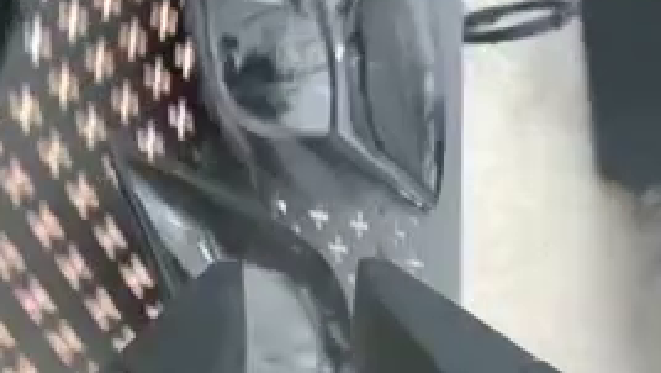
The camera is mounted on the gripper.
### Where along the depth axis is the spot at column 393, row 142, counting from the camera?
Approx. 0.7 feet

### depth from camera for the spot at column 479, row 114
Approx. 6.4 feet

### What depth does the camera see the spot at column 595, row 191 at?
Approx. 7.5 feet

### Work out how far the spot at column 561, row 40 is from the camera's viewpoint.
Approx. 7.4 feet

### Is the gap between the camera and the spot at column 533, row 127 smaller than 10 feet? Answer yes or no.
Yes

